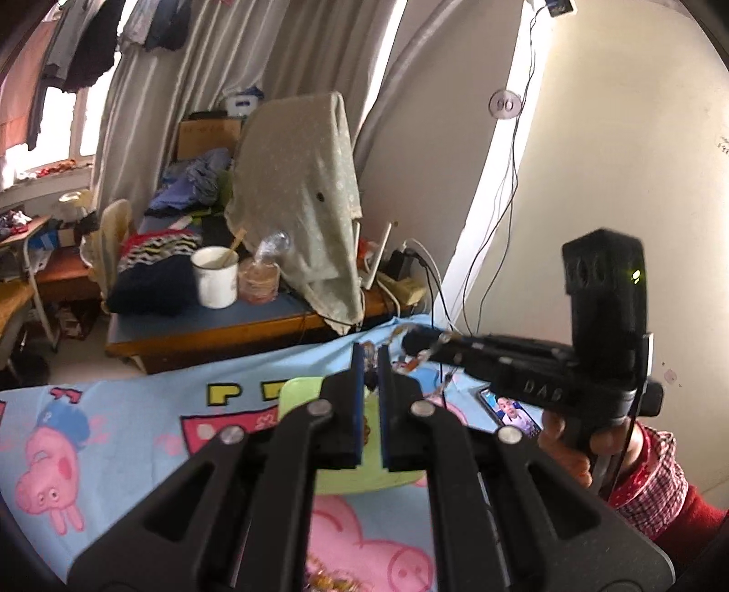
pixel (365, 227) to pixel (274, 242) dist (mm) = 378
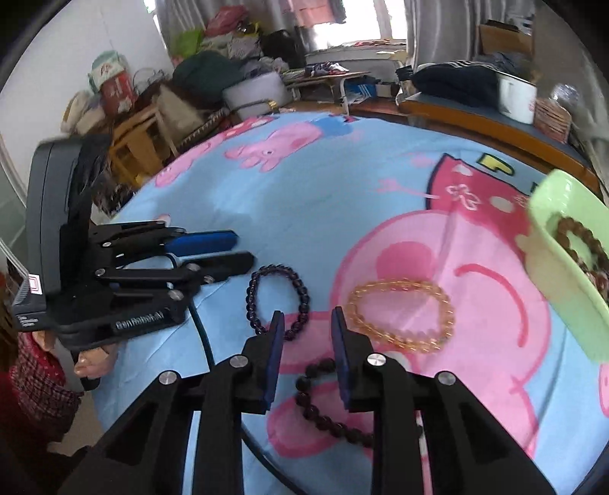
pixel (488, 246) to pixel (313, 160) dist (mm) = 228
